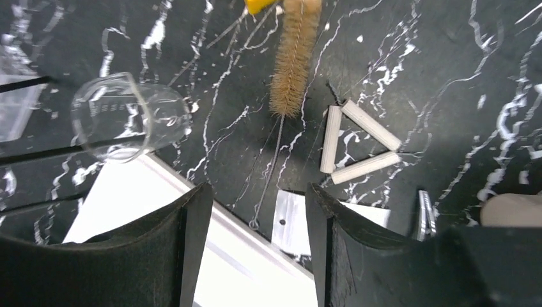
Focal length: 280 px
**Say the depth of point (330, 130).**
22.2 centimeters.

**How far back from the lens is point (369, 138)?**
22.5 centimeters.

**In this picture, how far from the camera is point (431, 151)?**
22.0 centimeters.

